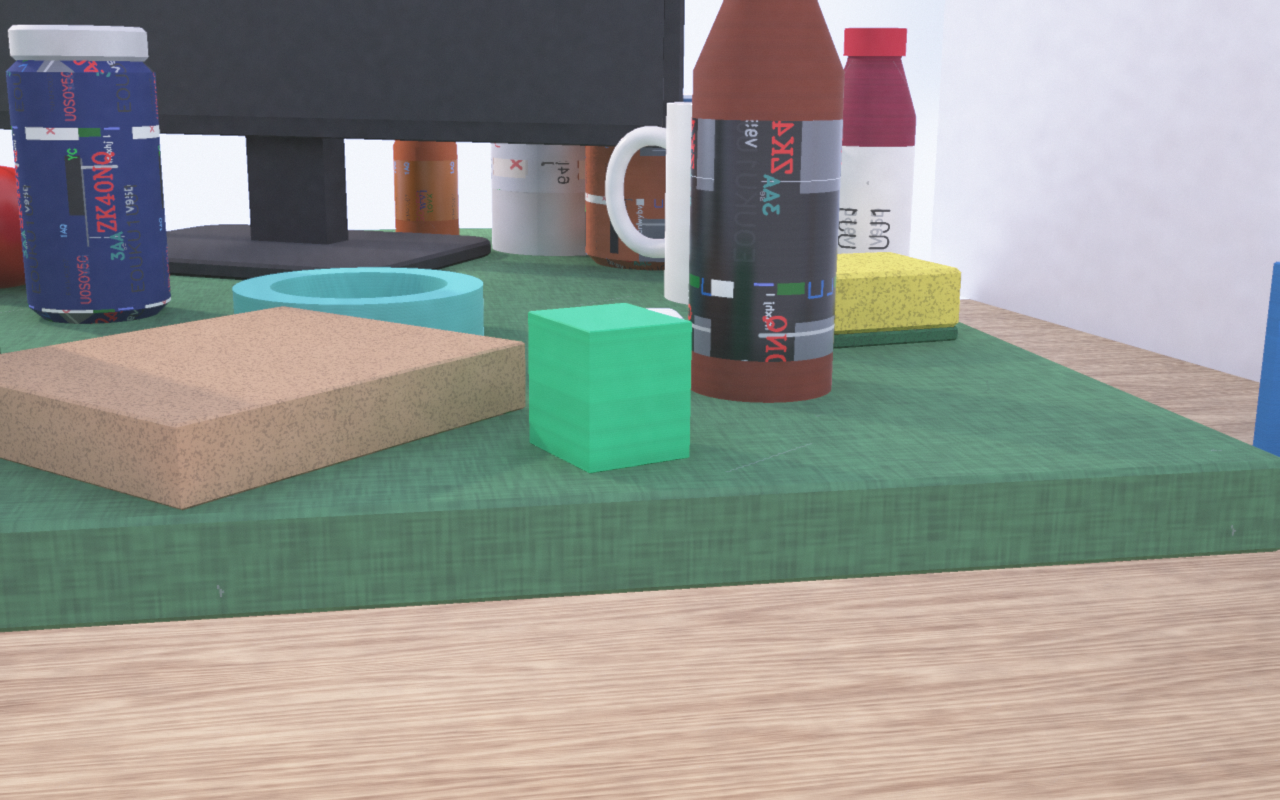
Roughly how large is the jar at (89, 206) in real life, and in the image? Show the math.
True span ≈ 13.2 cm
Opposite edges: (77, 25), (98, 323)
Apparent span = sqrt((98 - 77)^2 + (323 - 25)^2) = 299 px
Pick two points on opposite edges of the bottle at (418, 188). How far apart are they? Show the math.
True span ≈ 4.3 cm
Opposite edges: (394, 188), (458, 188)
Apparent span = 458 - 394 = 64 px
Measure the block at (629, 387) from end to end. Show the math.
True span ≈ 5.1 cm
Opposite edges: (529, 389), (690, 387)
Apparent span = sqrt((690 - 529)^2 + (389 - 387)^2) = 161 px
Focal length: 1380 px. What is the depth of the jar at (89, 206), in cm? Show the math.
Depth = focal length * true span / apparent span = 1380 * 13.2 / 299 = 60.9 cm
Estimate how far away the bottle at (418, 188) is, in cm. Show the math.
Depth = focal length * true span / apparent span = 1380 * 4.3 / 64 = 92.7 cm
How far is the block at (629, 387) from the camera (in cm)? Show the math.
Depth = focal length * true span / apparent span = 1380 * 5.1 / 161 = 43.7 cm
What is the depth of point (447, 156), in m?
0.938
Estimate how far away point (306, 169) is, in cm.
84.5
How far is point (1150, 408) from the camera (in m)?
0.493
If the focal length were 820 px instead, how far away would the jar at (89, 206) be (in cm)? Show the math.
Depth = focal length * true span / apparent span = 820 * 13.2 / 299 = 36.2 cm
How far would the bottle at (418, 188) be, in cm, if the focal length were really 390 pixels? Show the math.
Depth = focal length * true span / apparent span = 390 * 4.3 / 64 = 26.2 cm
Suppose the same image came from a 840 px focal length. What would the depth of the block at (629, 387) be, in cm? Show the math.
Depth = focal length * true span / apparent span = 840 * 5.1 / 161 = 26.6 cm
